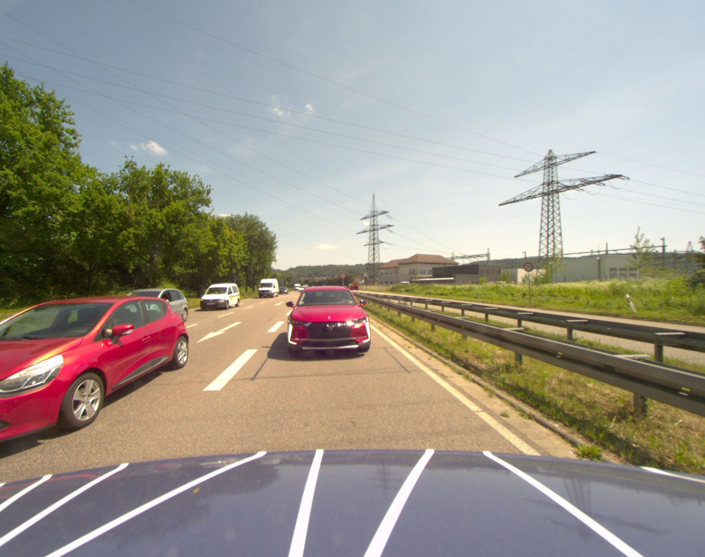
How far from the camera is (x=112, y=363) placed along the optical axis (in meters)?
3.87

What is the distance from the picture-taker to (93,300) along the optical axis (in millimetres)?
25845

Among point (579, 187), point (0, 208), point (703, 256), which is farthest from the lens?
point (579, 187)

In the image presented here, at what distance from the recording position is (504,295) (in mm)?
36580

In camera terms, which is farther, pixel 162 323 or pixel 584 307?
pixel 584 307

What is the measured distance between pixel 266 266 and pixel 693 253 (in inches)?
2674

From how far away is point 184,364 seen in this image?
5949 mm

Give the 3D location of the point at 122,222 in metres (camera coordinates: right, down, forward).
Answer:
(-15.60, -3.78, 20.50)

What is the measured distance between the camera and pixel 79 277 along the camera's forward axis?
29592 mm

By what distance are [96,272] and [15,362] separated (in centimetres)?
3138

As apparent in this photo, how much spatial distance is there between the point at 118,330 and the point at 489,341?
19.5ft

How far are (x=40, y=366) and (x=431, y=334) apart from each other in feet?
27.8

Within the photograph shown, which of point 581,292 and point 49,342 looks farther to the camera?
point 581,292

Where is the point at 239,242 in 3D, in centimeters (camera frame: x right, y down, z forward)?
(-1542, -476, 4248)

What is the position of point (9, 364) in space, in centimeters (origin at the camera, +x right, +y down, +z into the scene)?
(-364, 91, 306)

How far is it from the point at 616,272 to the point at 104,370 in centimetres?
4290

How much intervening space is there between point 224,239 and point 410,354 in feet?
96.2

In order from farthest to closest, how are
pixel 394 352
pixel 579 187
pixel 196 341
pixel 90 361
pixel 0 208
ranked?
pixel 579 187
pixel 0 208
pixel 196 341
pixel 394 352
pixel 90 361

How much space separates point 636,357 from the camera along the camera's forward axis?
7.52 meters

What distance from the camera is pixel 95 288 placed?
30.5 m

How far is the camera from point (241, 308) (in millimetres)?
23572

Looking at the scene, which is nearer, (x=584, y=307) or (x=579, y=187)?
(x=584, y=307)

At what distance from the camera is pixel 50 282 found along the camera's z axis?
23.5 meters
